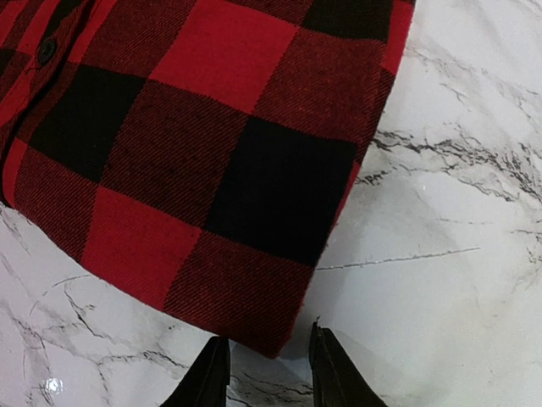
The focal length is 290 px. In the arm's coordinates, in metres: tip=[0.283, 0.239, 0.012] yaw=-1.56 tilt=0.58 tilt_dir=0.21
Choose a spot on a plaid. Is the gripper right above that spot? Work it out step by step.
Plaid: at (185, 143)
Going straight down, the gripper lands at: (267, 349)
Error right in the picture ≈ -0.023 m
Error up in the picture ≈ 0.069 m
Picture right, in the arm's axes = (cos(yaw), sin(yaw)) = (cos(-1.56), sin(-1.56)) = (0.011, -1.000)
Picture up, in the arm's axes = (-sin(yaw), cos(yaw)) = (1.000, 0.011)
Move = error right × picture right + error up × picture up = -0.023 × (0.011, -1.000) + 0.069 × (1.000, 0.011) = (0.069, 0.024) m
New position = tip + move = (0.283, 0.239) + (0.069, 0.024) = (0.352, 0.263) m
Length of the move = √(0.069² + 0.024²) = 0.073 m
Lined up (within 0.02 m)? 0.073 ≥ 0.02, so no
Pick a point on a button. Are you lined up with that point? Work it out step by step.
Button: at (47, 48)
Going straight down, the gripper lands at: (267, 349)
Error right in the picture ≈ -0.095 m
Error up in the picture ≈ 0.120 m
Picture right, in the arm's axes = (cos(yaw), sin(yaw)) = (cos(-1.56), sin(-1.56)) = (0.011, -1.000)
Picture up, in the arm's axes = (-sin(yaw), cos(yaw)) = (1.000, 0.011)
Move = error right × picture right + error up × picture up = -0.095 × (0.011, -1.000) + 0.120 × (1.000, 0.011) = (0.119, 0.096) m
New position = tip + move = (0.283, 0.239) + (0.119, 0.096) = (0.402, 0.335) m
Length of the move = √(0.119² + 0.096²) = 0.153 m
Lined up (within 0.02 m)? 0.153 ≥ 0.02, so no
